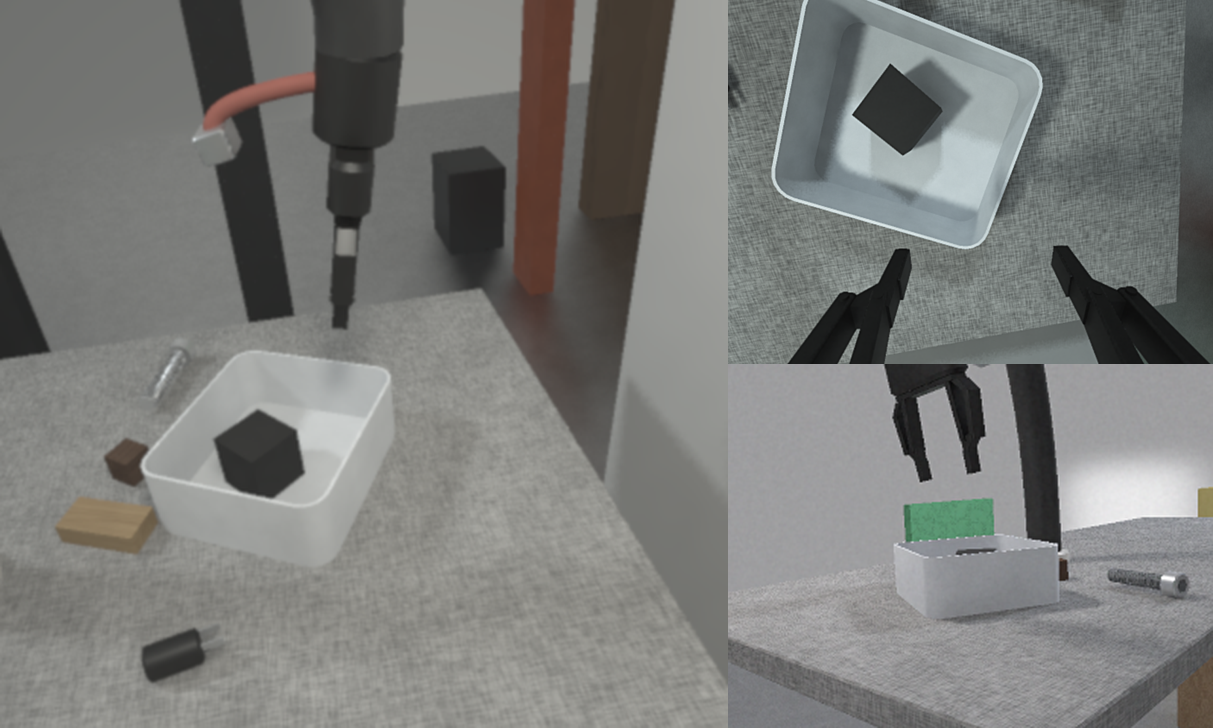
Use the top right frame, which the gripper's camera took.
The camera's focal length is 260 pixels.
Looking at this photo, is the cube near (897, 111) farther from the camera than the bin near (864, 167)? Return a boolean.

false

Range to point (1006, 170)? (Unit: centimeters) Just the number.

24.1

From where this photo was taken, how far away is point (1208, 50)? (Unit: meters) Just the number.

1.077

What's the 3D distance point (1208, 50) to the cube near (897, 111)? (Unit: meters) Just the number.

1.402

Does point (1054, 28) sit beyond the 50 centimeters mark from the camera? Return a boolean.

false

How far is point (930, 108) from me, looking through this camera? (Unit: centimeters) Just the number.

22.8

